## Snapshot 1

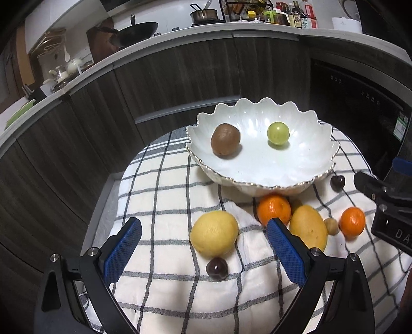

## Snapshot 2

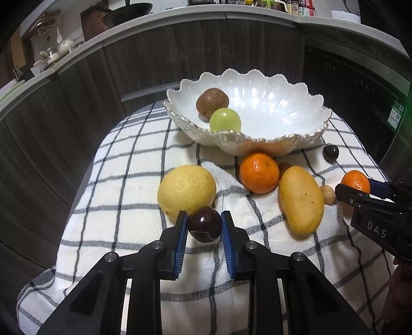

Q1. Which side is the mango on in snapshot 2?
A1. Right.

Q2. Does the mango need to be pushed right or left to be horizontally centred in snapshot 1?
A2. Left.

